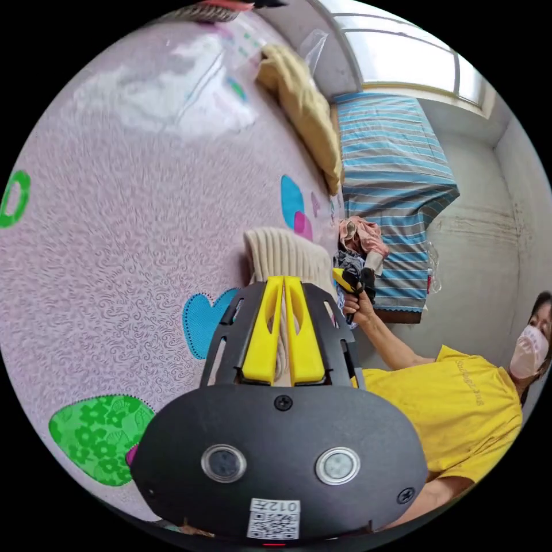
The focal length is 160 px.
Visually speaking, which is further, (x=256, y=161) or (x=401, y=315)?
(x=401, y=315)

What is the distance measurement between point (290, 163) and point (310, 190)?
6.76 inches

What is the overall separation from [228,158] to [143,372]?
1.003 ft

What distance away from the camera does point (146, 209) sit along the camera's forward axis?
0.393 feet

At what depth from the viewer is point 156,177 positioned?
12.1 cm

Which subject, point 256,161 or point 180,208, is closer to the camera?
point 180,208

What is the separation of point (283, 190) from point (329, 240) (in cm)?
50.4

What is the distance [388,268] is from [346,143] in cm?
126.8

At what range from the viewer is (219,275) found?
21.3cm

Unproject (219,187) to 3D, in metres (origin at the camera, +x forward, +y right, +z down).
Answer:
(0.200, -0.081, -0.131)

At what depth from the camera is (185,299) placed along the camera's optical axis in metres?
0.17

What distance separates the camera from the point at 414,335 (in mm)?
1218

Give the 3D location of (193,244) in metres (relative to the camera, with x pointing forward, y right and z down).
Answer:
(0.175, -0.099, -0.042)

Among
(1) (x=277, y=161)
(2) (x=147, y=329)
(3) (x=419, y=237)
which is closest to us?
(2) (x=147, y=329)

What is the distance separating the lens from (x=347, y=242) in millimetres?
1071

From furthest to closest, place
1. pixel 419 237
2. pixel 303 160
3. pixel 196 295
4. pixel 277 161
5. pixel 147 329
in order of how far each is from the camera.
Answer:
pixel 419 237
pixel 303 160
pixel 277 161
pixel 196 295
pixel 147 329

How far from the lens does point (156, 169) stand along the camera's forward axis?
4.66 inches

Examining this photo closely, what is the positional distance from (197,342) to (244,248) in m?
0.16

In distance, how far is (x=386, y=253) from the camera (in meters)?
0.96

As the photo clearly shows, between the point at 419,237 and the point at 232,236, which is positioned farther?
the point at 419,237

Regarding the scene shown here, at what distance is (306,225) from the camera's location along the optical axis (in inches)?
19.59

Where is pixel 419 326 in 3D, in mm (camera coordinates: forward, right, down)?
(1193, 1415, 458)
